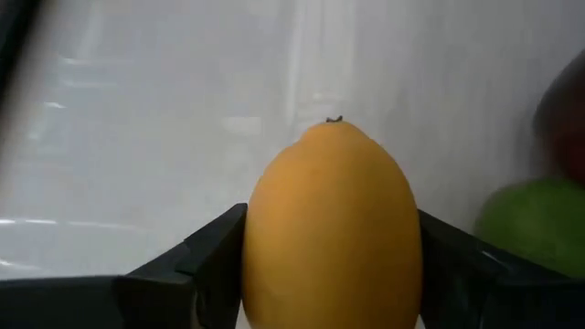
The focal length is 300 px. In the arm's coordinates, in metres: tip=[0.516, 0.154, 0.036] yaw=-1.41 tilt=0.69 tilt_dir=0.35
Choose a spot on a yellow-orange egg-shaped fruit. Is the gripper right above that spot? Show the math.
Yellow-orange egg-shaped fruit: pixel (331, 228)
Where the gripper would land: (322, 218)
Error right in the picture ≈ 0.005 m
Error up in the picture ≈ -0.008 m
Picture right, in the arm's axes = (cos(yaw), sin(yaw)) = (cos(-1.41), sin(-1.41)) = (0.160, -0.987)
Picture up, in the arm's axes = (-sin(yaw), cos(yaw)) = (0.987, 0.160)
Move = error right × picture right + error up × picture up = 0.005 × (0.160, -0.987) + (-0.008) × (0.987, 0.160) = (-0.007, -0.006) m
Goal = tip + move = (0.516, 0.154) + (-0.007, -0.006) = (0.509, 0.148) m
Distance to move = √((-0.007)² + (-0.006)²) = 0.009 m
Lined up (within 0.02 m)? 0.009 < 0.02, so yes
